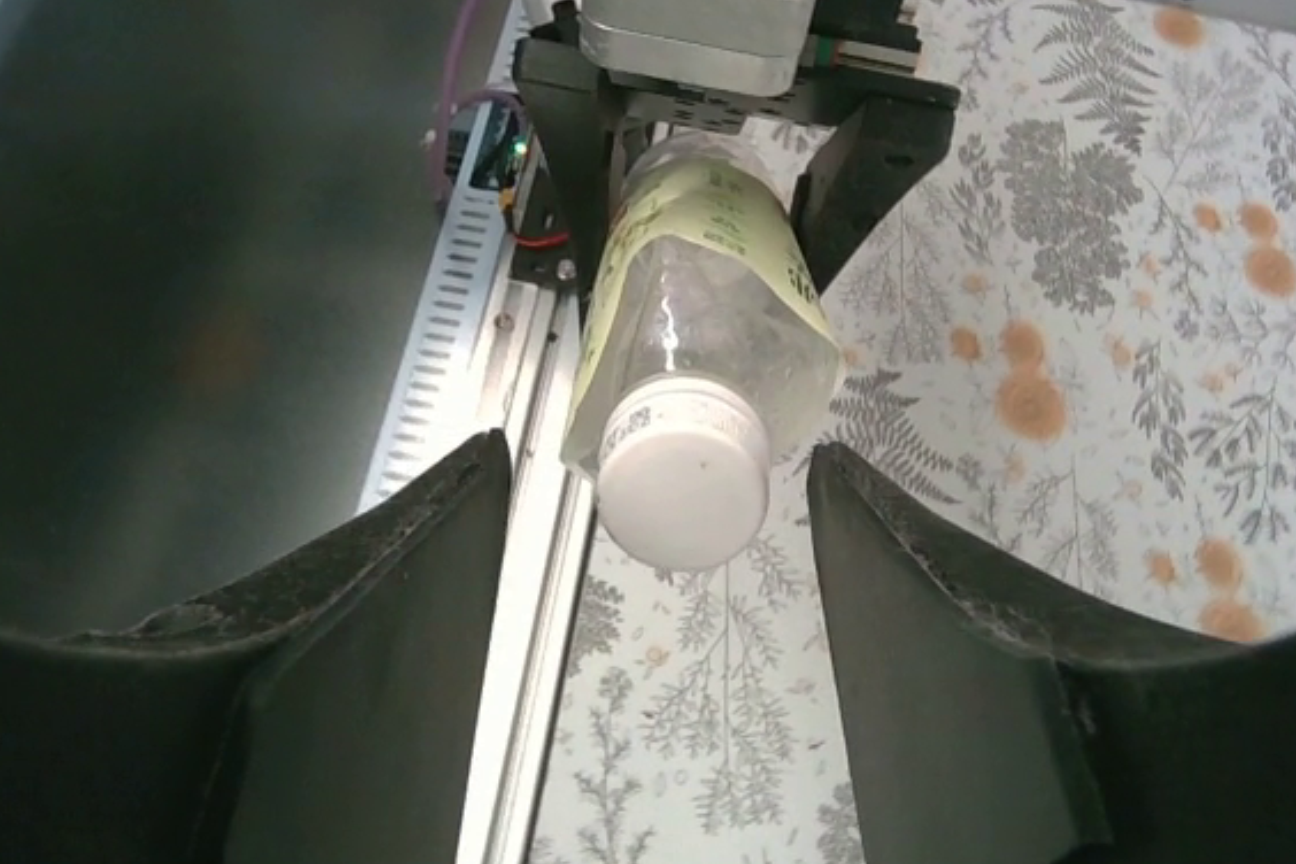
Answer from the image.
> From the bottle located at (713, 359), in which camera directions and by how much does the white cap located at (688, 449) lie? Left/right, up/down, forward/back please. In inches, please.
0.2 inches left / 0.6 inches down / 1.0 inches back.
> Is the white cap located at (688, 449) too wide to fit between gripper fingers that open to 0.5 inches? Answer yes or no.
Yes.
